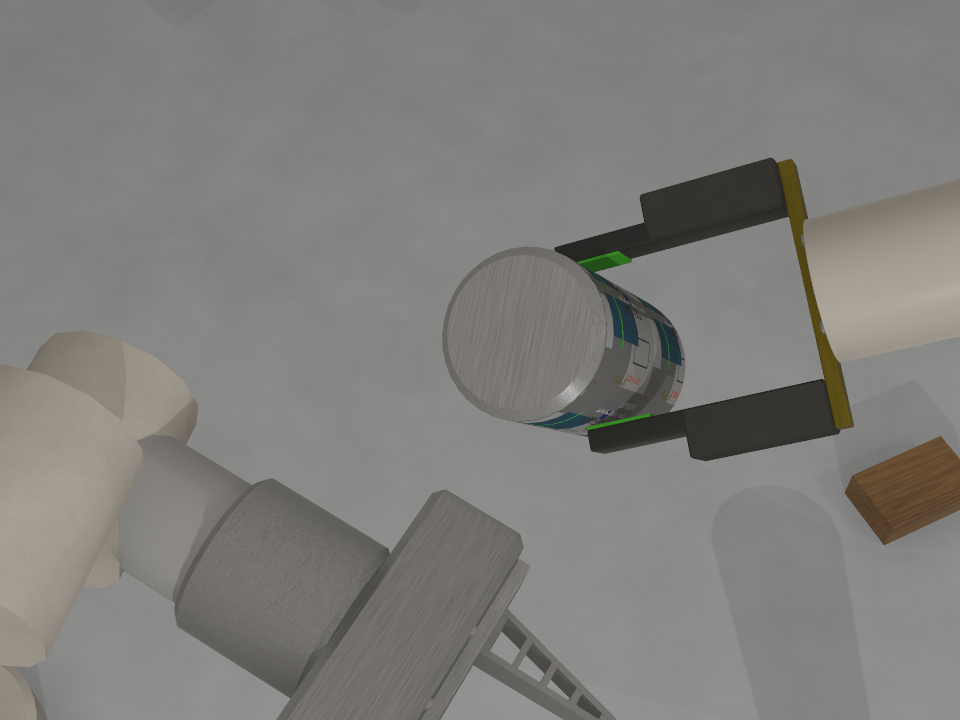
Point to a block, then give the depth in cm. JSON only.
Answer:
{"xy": [908, 490], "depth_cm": 81.0}

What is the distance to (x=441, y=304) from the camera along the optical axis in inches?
36.23

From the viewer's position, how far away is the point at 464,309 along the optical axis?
502 mm

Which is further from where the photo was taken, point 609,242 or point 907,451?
point 907,451

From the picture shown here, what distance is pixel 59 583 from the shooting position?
43.4 centimetres

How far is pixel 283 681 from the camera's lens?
0.496 metres

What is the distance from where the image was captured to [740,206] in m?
0.516

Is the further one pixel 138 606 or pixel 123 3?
pixel 123 3

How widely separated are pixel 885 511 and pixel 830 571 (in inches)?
1.94

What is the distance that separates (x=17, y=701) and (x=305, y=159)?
1.515ft

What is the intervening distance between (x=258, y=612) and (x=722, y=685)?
35.7cm

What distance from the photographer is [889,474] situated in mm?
816

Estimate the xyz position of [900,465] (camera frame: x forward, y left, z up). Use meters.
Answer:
(0.820, -0.261, -0.065)

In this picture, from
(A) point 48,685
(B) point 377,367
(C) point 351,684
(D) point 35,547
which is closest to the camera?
(D) point 35,547

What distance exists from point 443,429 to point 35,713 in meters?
0.298

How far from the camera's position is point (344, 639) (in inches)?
19.19

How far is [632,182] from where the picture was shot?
994 millimetres

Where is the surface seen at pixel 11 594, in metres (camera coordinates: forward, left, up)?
(0.416, 0.147, -0.074)
